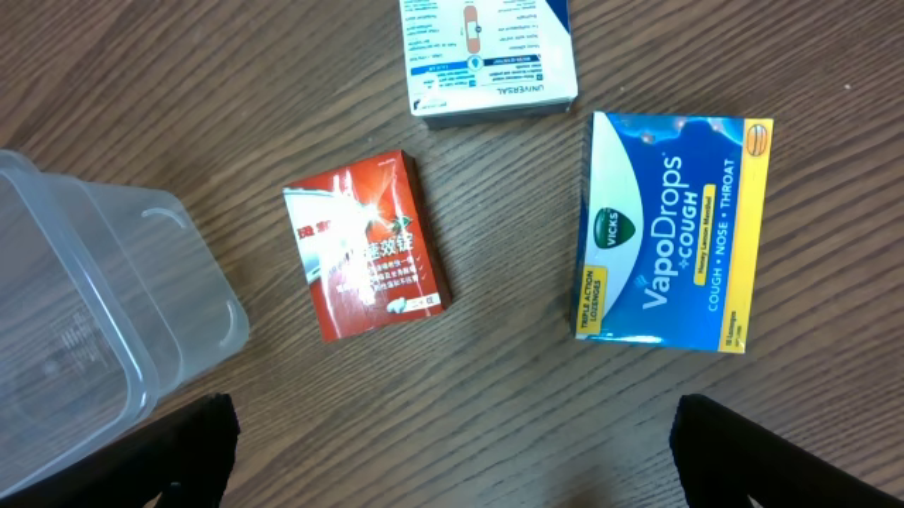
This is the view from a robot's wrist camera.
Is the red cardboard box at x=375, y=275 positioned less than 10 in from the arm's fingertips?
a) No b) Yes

b

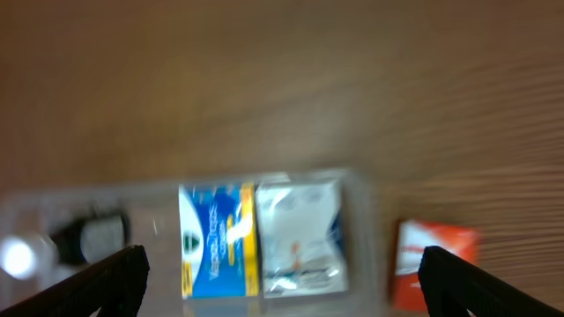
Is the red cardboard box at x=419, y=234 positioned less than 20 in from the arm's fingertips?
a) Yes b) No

a

